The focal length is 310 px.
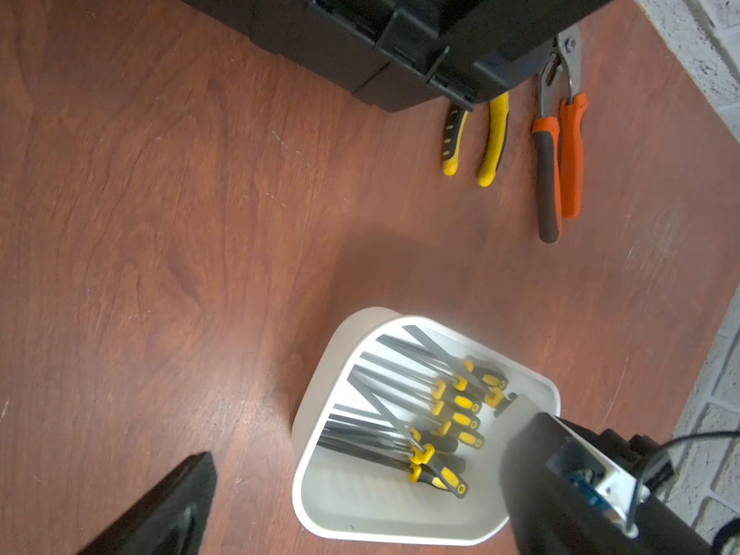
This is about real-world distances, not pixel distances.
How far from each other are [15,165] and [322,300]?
0.636 ft

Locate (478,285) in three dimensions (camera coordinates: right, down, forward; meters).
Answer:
(0.110, 0.008, 0.321)

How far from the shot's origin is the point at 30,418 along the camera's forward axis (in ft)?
0.615

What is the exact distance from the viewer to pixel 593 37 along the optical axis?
1.064ft

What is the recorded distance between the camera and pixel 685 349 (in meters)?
0.546

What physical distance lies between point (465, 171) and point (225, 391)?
0.267 m

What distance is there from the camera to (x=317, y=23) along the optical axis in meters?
0.137

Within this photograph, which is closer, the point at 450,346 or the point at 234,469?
the point at 234,469

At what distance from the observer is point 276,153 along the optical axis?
21.9 cm

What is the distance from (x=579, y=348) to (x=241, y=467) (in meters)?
0.421

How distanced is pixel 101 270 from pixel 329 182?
0.519ft

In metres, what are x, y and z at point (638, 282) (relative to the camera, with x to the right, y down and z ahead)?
(0.371, 0.007, 0.444)

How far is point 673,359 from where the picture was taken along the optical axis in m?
0.536

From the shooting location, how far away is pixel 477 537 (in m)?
0.292

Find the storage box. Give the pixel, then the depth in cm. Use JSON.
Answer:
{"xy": [306, 457], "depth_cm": 19.9}

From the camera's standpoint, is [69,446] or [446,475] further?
[446,475]

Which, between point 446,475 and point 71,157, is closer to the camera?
point 71,157

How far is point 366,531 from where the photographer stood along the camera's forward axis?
0.236 m
